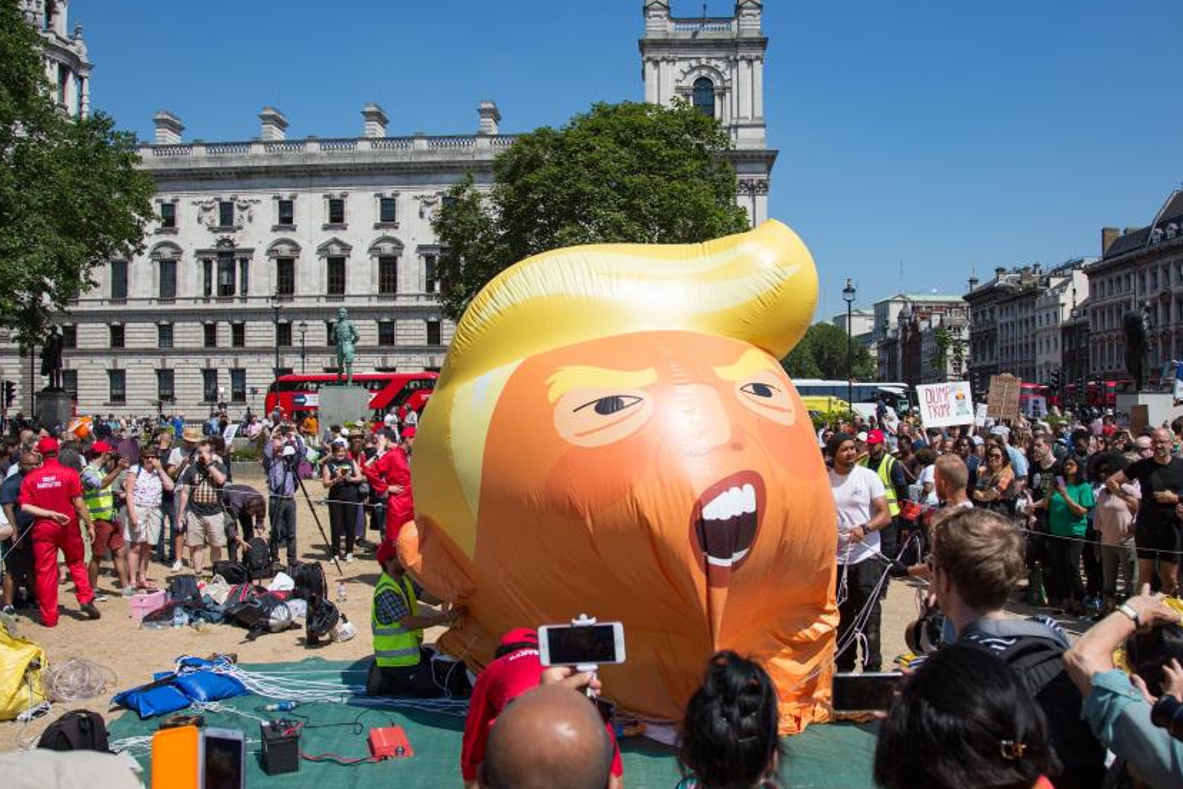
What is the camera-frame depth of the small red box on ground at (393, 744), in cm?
645.7
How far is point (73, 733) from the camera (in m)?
4.90
